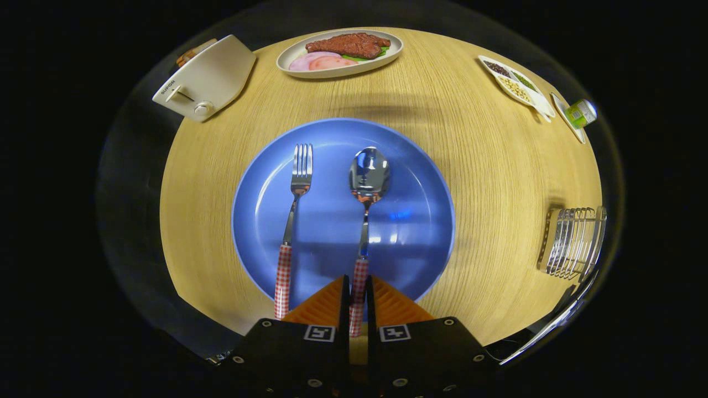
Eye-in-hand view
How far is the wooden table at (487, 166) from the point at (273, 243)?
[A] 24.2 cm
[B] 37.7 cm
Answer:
[A]
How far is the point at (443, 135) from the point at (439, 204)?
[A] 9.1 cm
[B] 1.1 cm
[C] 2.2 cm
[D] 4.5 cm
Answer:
[A]
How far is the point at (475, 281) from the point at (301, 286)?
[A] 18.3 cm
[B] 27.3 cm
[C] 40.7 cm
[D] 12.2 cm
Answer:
[A]
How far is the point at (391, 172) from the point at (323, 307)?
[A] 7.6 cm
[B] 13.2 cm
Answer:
[B]
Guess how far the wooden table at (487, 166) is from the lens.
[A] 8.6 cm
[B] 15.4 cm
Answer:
[B]
